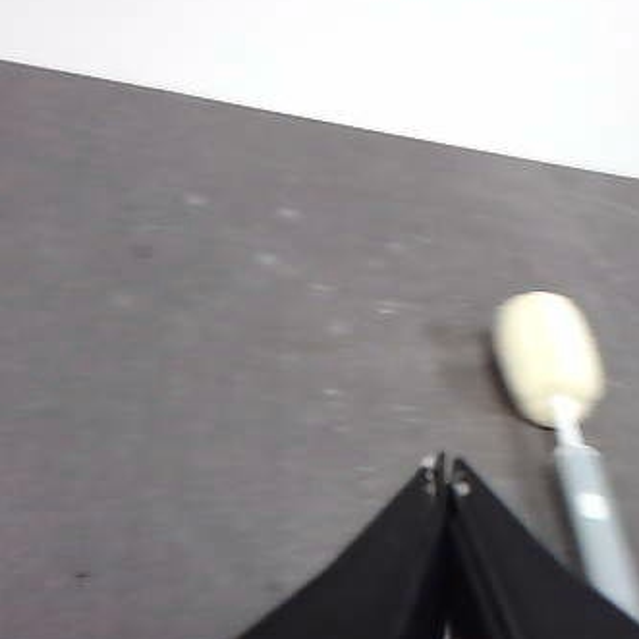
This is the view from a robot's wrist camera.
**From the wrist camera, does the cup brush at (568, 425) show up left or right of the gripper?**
right

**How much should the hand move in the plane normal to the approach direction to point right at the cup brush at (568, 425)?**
right by 6.5 centimeters; down by 14.7 centimeters

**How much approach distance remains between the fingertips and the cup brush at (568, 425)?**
29.8 centimeters

